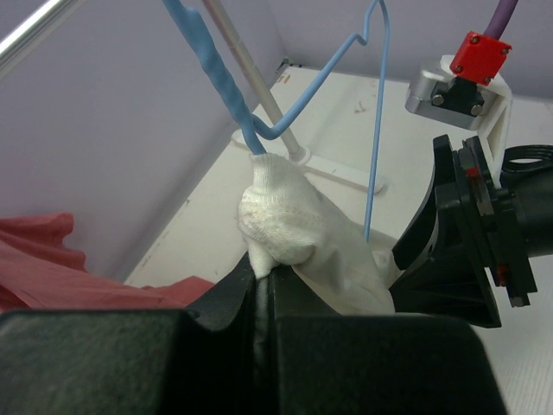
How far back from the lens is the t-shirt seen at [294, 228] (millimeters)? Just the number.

109

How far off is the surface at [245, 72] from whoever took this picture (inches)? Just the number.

19.6

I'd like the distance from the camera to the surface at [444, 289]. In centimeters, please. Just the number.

22.5

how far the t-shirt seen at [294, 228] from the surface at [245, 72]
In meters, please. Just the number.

0.444

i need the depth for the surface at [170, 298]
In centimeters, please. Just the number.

50.7

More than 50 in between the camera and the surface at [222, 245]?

no

